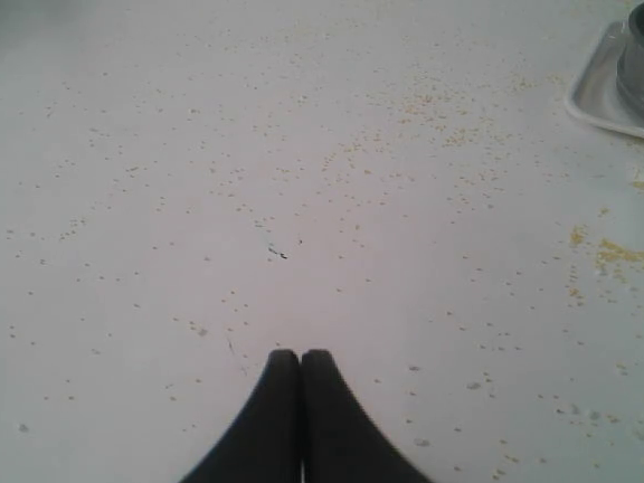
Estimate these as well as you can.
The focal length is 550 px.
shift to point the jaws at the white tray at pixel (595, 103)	23.1cm right, then 2.3cm up.
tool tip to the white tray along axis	33.6cm.
